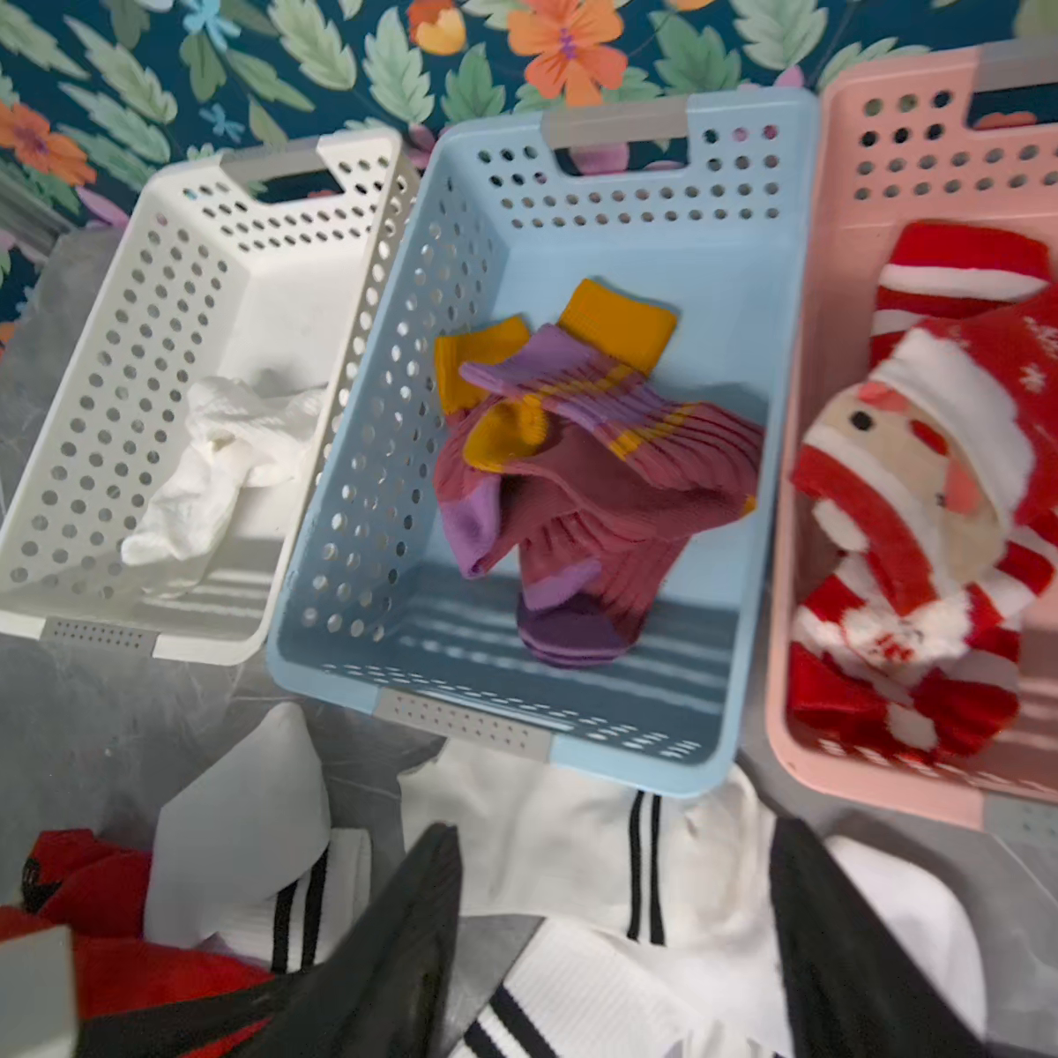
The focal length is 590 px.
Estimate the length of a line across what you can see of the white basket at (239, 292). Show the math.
Real size ≈ 29.4 cm
Opposite edges: (108, 647), (283, 146)
Apparent size = √((283 - 108)² + (647 - 146)²) = 531 px
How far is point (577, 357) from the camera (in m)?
0.343
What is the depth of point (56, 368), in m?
0.513
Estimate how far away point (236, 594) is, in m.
0.383
